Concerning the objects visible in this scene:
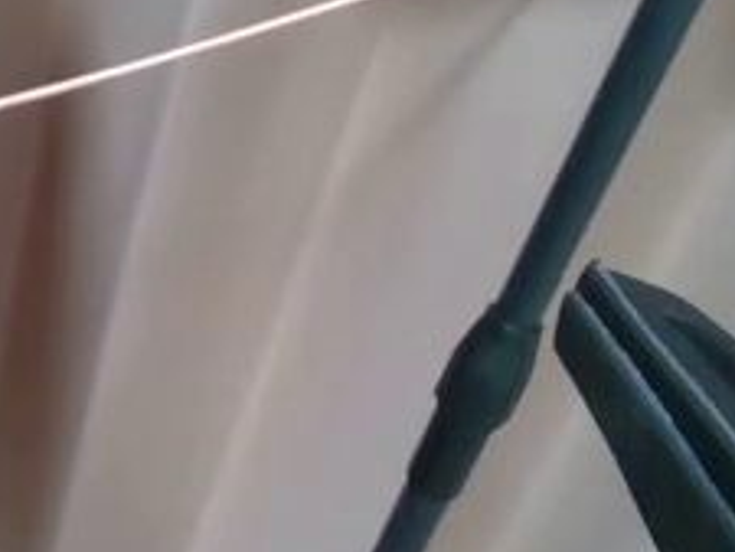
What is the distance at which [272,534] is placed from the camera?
809mm

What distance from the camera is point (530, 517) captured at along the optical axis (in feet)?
2.622

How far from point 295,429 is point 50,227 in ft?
0.738

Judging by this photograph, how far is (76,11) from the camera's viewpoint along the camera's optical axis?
2.029ft

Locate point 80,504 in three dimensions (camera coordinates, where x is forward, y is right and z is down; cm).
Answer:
(79.8, -22.1, 17.8)

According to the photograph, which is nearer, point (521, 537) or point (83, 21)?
point (83, 21)

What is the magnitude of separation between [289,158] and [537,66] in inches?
5.85

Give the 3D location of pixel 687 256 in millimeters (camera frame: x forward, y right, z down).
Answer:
(712, 186, -10)

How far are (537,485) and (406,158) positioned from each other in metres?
0.262

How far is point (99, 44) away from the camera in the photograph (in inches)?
24.71

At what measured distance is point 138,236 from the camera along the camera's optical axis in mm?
689

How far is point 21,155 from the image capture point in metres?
0.664

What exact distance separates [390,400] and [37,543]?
0.309 metres

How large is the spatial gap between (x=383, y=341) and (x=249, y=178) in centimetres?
14.4

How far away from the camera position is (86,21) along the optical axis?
62.0 cm

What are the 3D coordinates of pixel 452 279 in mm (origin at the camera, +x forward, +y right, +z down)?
(709, 49, 3)

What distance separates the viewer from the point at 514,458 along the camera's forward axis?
30.38 inches

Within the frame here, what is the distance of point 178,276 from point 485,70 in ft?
0.749

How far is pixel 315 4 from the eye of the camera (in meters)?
0.627
